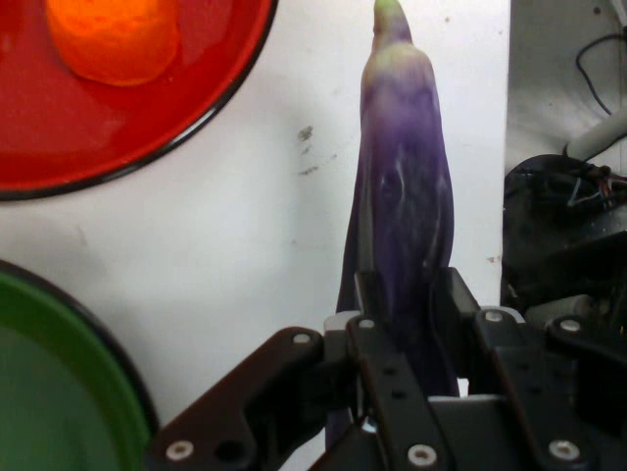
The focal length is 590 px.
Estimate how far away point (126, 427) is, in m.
0.250
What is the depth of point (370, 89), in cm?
19.5
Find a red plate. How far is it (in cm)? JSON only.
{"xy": [74, 132], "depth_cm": 28.4}
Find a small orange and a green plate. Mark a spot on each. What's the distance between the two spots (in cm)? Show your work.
Small orange: pixel (114, 41), depth ~ 25.6 cm
Green plate: pixel (76, 411), depth ~ 26.2 cm
Offset in the image plane ~ 16.1 cm
Depth offset = 26.2 - 25.6 = 0.6 cm
Distance = sqrt(offset in the image plane**2 + depth offset**2) = sqrt(16.1**2 + 0.6**2) = 16.1 cm
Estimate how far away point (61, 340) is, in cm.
25.3
